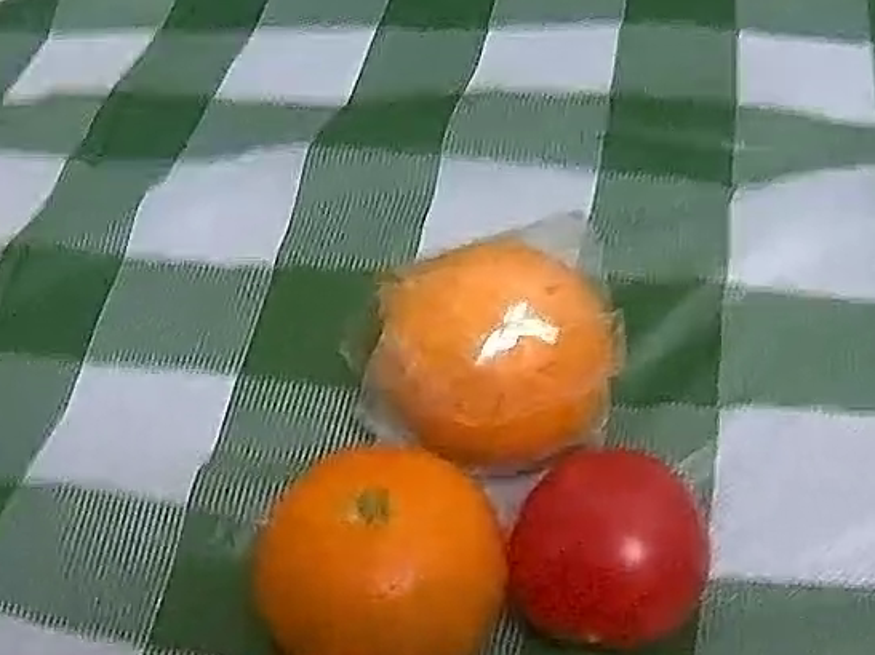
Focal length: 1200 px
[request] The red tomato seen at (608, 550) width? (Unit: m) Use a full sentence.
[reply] The width across the red tomato seen at (608, 550) works out to 0.030 meters.
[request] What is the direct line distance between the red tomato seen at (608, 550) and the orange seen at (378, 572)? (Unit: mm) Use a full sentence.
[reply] The distance of the red tomato seen at (608, 550) from the orange seen at (378, 572) is about 34 millimeters.
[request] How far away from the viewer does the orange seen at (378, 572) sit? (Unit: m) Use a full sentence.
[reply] Looking through the camera, the orange seen at (378, 572) is about 0.170 meters away.
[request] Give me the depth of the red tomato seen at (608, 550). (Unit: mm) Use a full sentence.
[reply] From where the picture was taken, the red tomato seen at (608, 550) is about 170 millimeters away.
